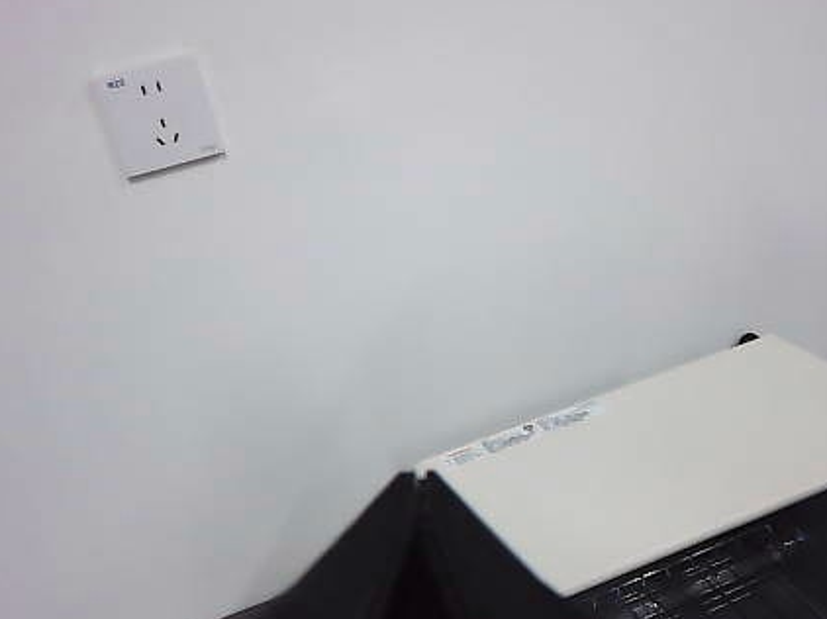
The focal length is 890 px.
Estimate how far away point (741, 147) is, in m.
0.946
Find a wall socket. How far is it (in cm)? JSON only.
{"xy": [155, 110], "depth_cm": 75.8}
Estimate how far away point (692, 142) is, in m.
0.925
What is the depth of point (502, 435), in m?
0.766
